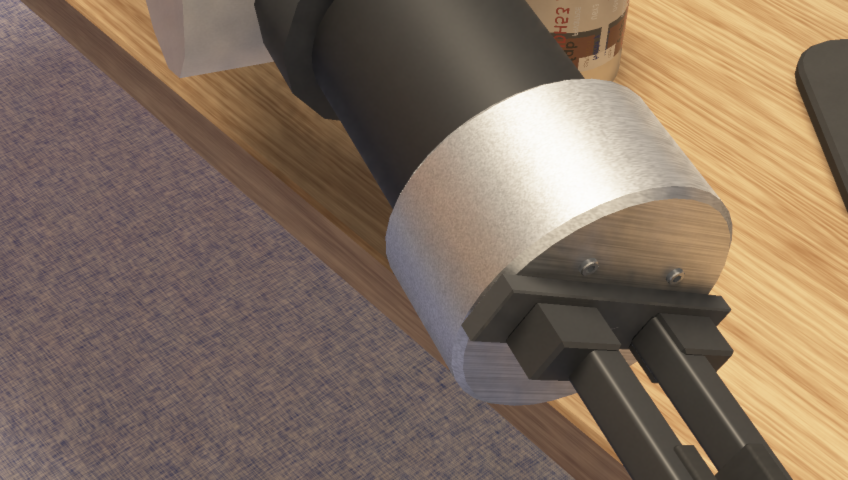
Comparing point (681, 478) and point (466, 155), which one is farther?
point (466, 155)

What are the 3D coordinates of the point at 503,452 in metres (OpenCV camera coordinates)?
(0.084, 0.225, 1.512)

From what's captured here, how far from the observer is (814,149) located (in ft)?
1.972

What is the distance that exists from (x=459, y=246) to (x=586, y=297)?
3.3 centimetres

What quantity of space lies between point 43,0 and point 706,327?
17.01 inches

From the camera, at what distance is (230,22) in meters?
0.428

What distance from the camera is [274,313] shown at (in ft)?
5.423

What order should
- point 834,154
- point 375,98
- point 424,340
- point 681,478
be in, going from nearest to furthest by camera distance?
point 681,478 < point 375,98 < point 424,340 < point 834,154

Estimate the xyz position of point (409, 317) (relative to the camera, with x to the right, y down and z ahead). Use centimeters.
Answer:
(-0.6, 3.0, 54.5)

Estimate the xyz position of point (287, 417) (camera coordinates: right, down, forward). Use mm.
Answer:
(-147, 192, 1538)

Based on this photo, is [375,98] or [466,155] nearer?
[466,155]

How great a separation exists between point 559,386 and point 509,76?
3.33 inches

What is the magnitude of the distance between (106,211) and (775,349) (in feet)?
4.482

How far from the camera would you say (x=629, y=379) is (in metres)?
0.333

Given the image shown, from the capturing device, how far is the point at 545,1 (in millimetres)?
586

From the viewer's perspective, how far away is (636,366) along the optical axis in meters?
0.506

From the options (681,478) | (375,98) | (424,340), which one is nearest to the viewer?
(681,478)

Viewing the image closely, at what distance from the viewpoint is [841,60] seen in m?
0.633

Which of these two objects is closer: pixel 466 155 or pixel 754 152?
pixel 466 155

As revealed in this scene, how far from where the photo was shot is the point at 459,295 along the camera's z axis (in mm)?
343

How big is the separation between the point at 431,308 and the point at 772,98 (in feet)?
1.052

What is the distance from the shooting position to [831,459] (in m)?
0.477
